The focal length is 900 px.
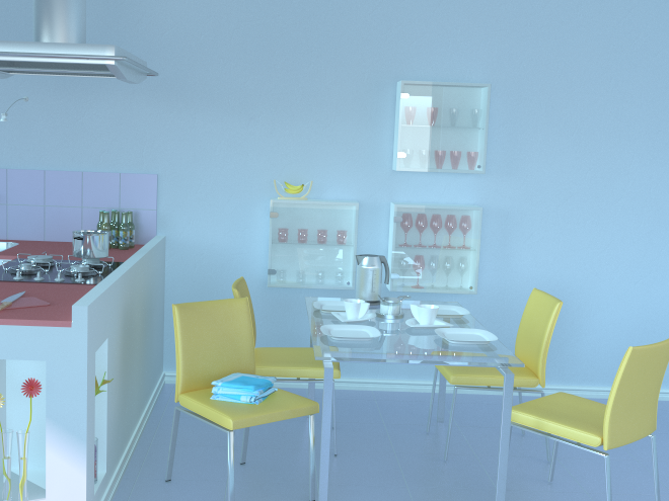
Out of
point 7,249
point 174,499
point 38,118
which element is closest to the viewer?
point 174,499

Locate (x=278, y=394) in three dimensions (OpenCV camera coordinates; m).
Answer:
(-0.21, 0.54, 3.38)

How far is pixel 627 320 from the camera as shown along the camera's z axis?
4.91 m

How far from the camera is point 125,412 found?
11.6 ft

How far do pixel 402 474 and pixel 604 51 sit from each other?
8.10ft

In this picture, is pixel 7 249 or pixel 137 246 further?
pixel 137 246

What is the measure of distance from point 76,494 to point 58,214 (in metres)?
2.15

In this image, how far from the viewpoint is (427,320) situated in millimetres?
3685

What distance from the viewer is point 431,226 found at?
182 inches

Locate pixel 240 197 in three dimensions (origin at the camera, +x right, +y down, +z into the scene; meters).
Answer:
(-0.49, -0.28, 4.70)

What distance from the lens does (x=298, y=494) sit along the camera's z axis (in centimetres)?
340

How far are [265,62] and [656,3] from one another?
6.63 feet

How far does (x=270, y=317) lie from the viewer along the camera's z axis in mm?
4790

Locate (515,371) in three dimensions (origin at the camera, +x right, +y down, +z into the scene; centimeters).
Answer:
(78, 52, 392)

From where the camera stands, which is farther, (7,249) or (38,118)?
(38,118)

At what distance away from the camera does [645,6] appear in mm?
4703

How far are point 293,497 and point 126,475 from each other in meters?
0.68

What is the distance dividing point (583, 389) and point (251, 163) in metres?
2.16

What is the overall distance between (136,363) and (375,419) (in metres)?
1.23

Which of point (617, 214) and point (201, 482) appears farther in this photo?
point (617, 214)

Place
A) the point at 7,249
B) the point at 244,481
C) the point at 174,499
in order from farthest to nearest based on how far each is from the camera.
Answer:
the point at 7,249 > the point at 244,481 > the point at 174,499

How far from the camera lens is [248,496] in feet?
11.0

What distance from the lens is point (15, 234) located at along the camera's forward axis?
463cm
